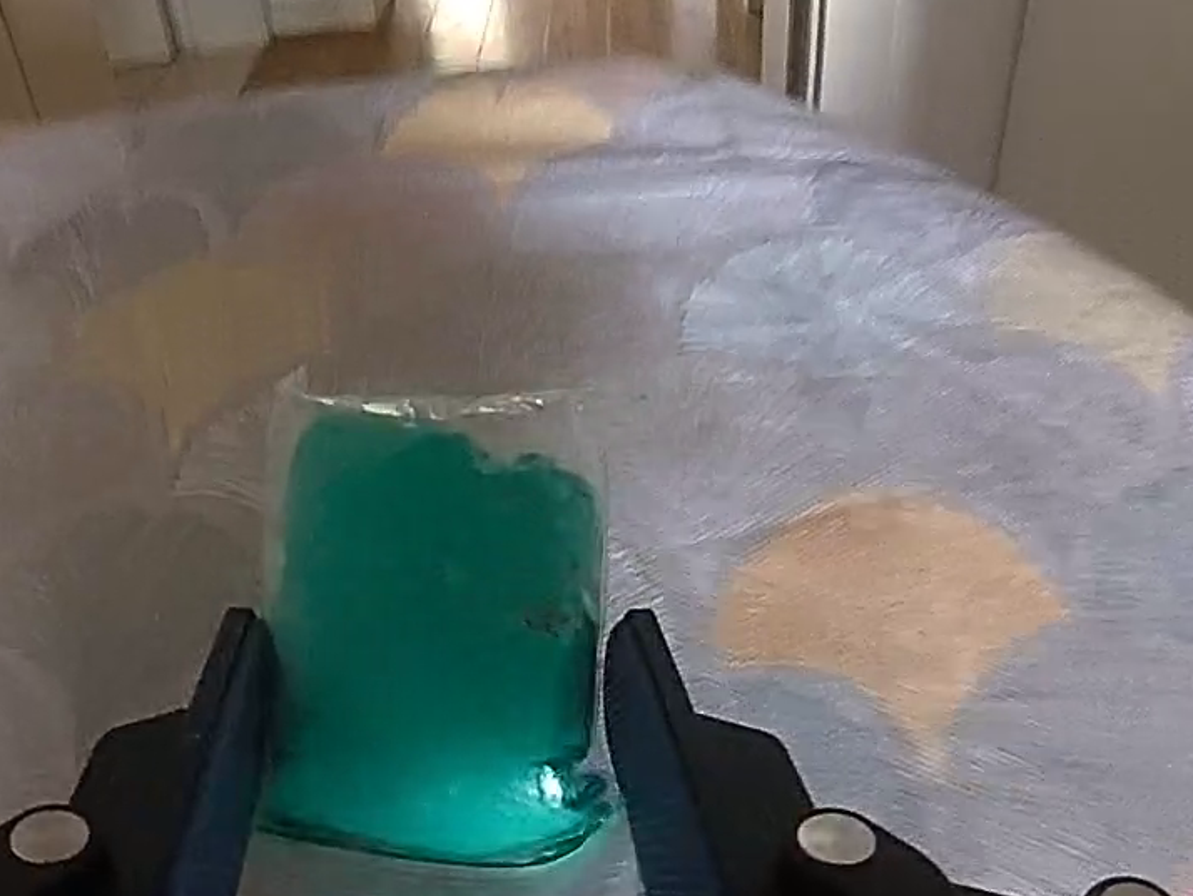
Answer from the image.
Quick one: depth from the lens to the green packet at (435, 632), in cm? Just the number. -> 11.8
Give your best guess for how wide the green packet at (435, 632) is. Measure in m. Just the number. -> 0.038
